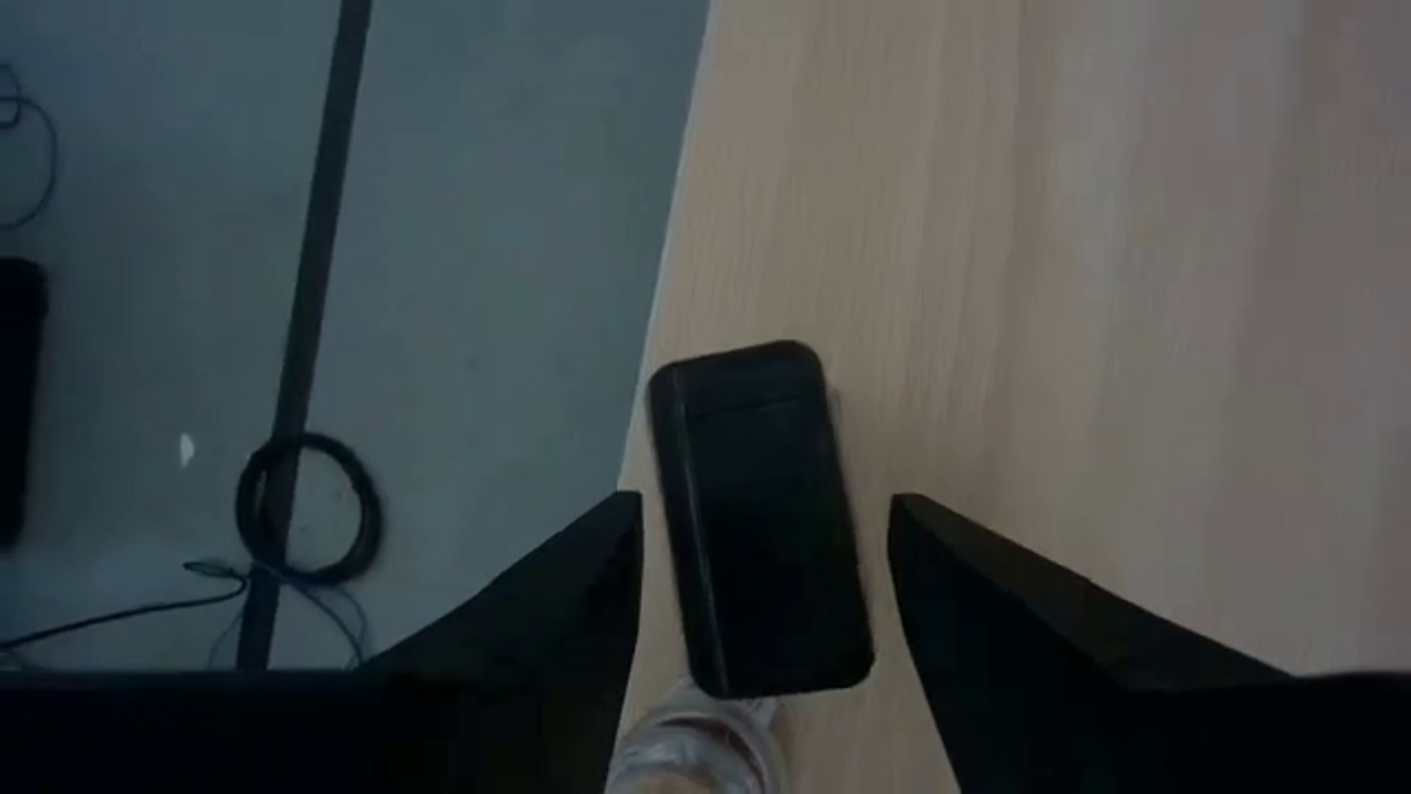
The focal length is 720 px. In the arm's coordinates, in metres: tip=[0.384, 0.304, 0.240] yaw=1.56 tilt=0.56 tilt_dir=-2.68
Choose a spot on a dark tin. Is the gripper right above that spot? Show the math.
Dark tin: at (759, 519)
Going straight down, the gripper lands at: (776, 528)
Error right in the image: about -0.002 m
Error up in the image: about 0.002 m
Image right, in the arm's axes = (cos(yaw), sin(yaw)) = (cos(1.56), sin(1.56)) = (0.011, 1.000)
Image up, in the arm's axes = (-sin(yaw), cos(yaw)) = (-1.000, 0.011)
Move = error right * image right + error up * image up = -0.002 * (0.011, 1.000) + 0.002 * (-1.000, 0.011) = (-0.002, -0.002) m
Goal = tip + move = (0.384, 0.304) + (-0.002, -0.002) = (0.382, 0.302) m
Length of the move = sqrt((-0.002)^2 + (-0.002)^2) = 0.003 m
Lined up (within 0.02 m)? 0.003 < 0.02, so yes
